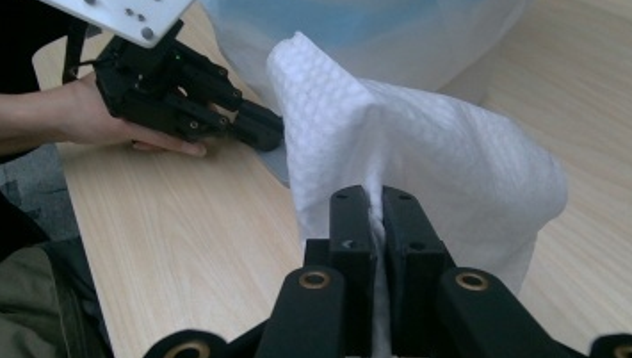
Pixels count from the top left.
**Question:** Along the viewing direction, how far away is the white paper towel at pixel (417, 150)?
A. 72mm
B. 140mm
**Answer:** B. 140mm

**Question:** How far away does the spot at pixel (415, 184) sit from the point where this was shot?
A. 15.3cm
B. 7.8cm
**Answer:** A. 15.3cm

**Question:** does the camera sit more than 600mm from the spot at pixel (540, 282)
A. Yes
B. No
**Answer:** B. No

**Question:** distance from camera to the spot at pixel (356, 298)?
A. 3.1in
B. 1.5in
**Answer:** A. 3.1in

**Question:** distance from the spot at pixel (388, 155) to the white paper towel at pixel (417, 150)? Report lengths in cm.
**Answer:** 1.1cm

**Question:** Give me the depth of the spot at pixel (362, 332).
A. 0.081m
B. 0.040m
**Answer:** A. 0.081m

